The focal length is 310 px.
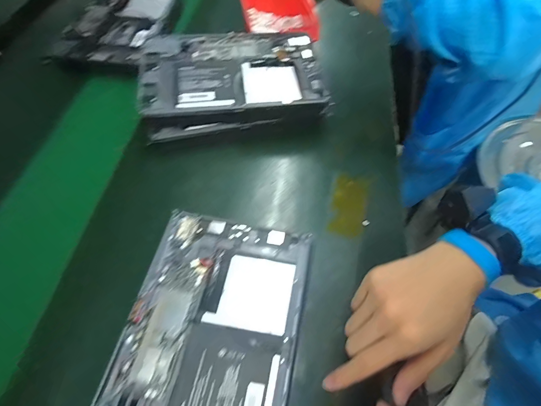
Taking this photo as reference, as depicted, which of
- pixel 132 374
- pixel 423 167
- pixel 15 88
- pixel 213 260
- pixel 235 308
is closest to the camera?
pixel 132 374

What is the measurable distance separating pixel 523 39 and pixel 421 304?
0.307m

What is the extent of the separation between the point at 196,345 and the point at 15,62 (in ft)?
2.022

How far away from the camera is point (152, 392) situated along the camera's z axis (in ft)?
0.957

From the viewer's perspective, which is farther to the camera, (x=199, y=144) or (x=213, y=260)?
(x=199, y=144)

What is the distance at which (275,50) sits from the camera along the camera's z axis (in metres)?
0.484

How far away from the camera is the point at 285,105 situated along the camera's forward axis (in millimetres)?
428

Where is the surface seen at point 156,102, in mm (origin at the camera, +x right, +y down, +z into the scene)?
(-150, -133, 427)

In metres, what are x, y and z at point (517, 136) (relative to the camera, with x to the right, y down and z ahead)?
(0.643, -0.172, 0.747)

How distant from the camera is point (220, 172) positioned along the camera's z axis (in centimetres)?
44.4

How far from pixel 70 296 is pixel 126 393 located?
141 mm

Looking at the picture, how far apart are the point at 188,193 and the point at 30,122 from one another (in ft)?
1.169

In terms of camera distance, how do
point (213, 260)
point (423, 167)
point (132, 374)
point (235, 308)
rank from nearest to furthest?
1. point (132, 374)
2. point (213, 260)
3. point (235, 308)
4. point (423, 167)

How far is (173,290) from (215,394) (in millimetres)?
109

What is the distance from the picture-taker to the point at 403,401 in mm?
237

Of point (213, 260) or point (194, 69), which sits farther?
point (194, 69)

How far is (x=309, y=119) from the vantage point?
17.25 inches

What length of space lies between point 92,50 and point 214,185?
1.113 ft

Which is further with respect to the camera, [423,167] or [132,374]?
[423,167]

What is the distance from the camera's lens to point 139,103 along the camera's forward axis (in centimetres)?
42.8

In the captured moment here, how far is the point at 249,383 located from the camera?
0.292 meters

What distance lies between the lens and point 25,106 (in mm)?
579

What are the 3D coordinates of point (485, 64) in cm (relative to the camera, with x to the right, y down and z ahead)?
(25.1, -16.1, 33.8)
